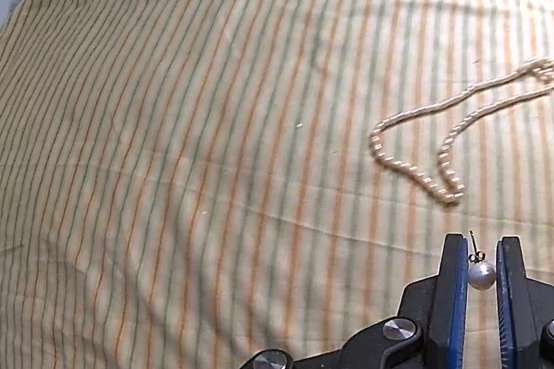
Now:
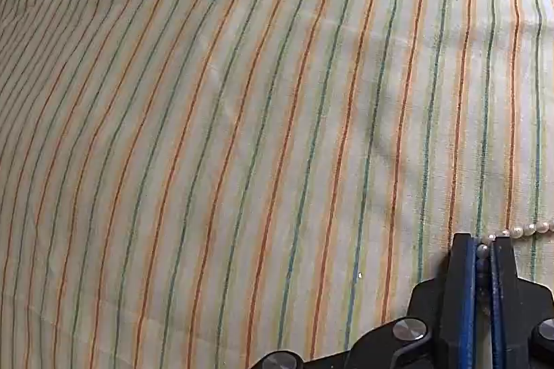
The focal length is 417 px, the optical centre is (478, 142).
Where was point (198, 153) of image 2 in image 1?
[219, 73]
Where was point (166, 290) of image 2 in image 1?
[197, 140]
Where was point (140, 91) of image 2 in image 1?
[183, 45]
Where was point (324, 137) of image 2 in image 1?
[288, 62]
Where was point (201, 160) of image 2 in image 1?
[221, 76]
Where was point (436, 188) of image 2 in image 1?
[345, 85]
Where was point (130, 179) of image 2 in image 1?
[178, 88]
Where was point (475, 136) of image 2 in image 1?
[368, 60]
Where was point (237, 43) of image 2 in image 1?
[240, 19]
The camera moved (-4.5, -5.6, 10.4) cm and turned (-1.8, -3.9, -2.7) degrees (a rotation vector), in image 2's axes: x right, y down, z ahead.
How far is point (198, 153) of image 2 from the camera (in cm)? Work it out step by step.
In image 1: (219, 73)
Lens distortion: too large to triangulate
Depth ≈ 10.9 cm
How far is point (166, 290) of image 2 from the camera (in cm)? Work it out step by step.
In image 1: (197, 140)
Lens distortion: too large to triangulate
Depth ≈ 9.0 cm
